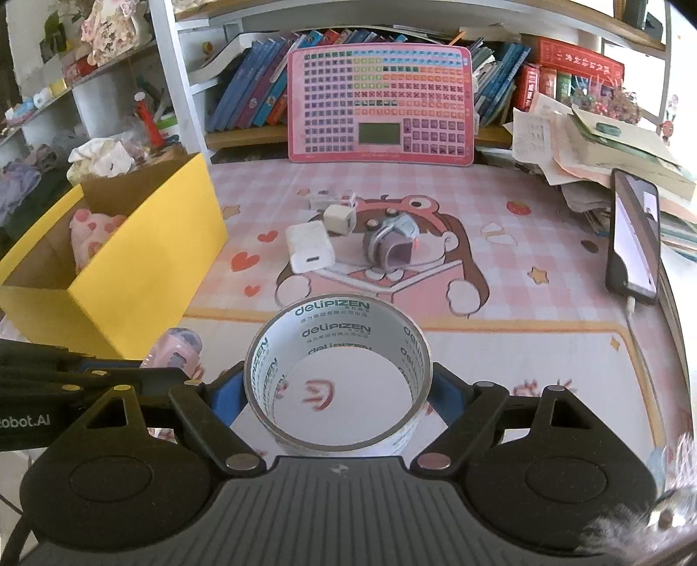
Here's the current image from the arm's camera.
After a vertical flip (top swapped with bottom), which half of the image would the part of the box at pixel (144,266) be in, left or right?
Answer: Left
Cropping away the lower part of the picture bit by bit, which of the tape roll or the white charger is the last to remain?
Answer: The white charger
